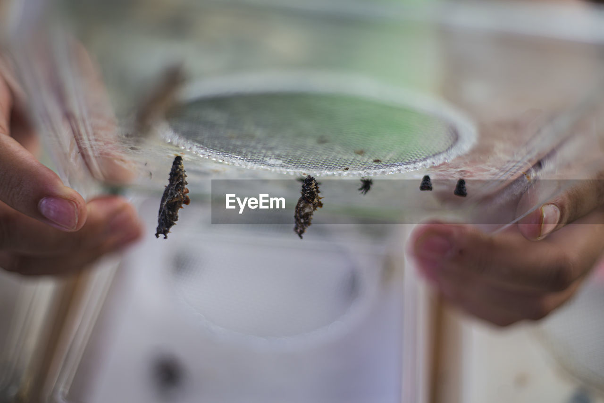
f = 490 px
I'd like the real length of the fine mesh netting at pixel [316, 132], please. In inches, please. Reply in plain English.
A ruler laid along the fine mesh netting at pixel [316, 132] would read about 3.5 inches.

